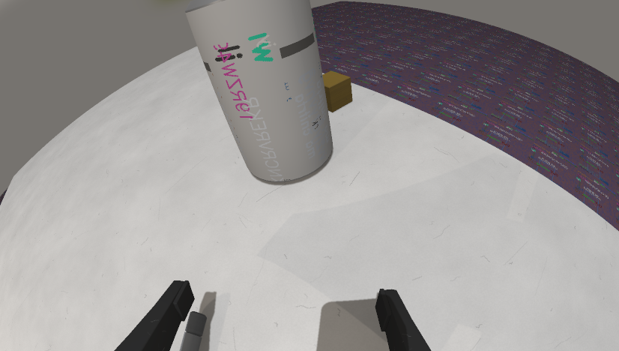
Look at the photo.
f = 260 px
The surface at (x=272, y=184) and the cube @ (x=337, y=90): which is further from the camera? the cube @ (x=337, y=90)
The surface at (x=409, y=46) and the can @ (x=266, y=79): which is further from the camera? the surface at (x=409, y=46)
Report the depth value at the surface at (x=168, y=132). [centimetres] 25.7 centimetres
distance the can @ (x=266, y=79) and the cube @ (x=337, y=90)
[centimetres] 10.8 centimetres
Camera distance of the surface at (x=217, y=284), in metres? 0.126 metres
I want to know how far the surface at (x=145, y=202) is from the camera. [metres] 0.183 metres
